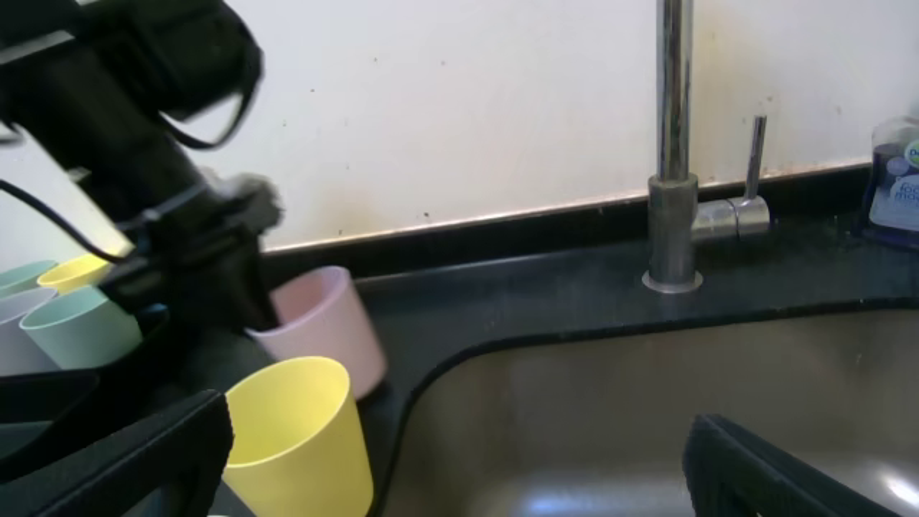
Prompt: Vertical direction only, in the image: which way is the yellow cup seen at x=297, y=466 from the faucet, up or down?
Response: down

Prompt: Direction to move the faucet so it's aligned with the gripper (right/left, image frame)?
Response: left

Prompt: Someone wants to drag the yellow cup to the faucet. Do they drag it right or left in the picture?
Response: right

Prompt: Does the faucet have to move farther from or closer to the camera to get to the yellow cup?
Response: closer

